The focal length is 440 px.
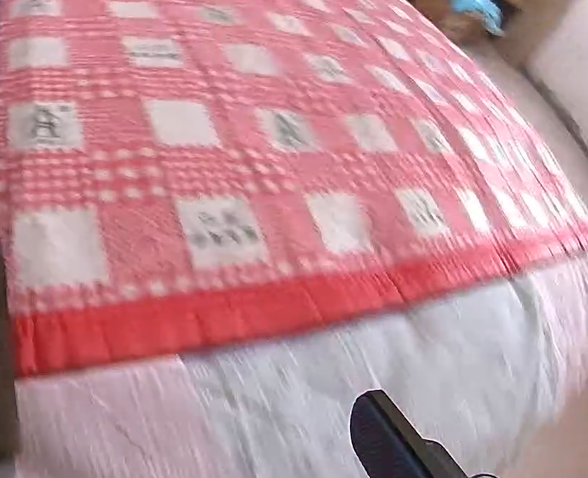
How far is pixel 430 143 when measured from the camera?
39.0cm

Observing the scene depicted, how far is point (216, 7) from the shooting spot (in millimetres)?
381

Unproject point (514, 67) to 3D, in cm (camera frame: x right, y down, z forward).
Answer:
(182.3, -132.3, 300.8)

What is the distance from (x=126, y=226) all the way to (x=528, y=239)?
0.373m

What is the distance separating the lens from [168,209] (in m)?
0.218

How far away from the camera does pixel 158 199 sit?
21.8cm

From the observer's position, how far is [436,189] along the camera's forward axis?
34.6cm

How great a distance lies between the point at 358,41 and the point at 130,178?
1.167 ft

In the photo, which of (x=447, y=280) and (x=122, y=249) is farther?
(x=447, y=280)

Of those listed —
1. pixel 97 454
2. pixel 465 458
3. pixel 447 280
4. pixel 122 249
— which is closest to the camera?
pixel 97 454

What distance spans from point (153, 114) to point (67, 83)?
0.197 feet

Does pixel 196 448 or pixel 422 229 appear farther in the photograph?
pixel 422 229

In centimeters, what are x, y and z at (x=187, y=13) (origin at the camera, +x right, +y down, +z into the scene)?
(-8.3, -20.3, 35.1)

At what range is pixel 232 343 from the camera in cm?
19.6

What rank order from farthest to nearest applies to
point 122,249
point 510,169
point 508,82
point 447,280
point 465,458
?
point 508,82 → point 510,169 → point 447,280 → point 465,458 → point 122,249

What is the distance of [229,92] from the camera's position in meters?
0.297

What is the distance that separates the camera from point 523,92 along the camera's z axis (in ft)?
8.924

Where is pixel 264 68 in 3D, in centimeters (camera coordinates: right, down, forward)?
(-1.8, -13.6, 33.8)

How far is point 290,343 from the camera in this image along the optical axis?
8.25 inches

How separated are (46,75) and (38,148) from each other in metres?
0.068

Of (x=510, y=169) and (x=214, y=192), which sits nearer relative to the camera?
(x=214, y=192)

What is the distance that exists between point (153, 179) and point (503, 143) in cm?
45.8

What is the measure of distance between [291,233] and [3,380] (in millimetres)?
164
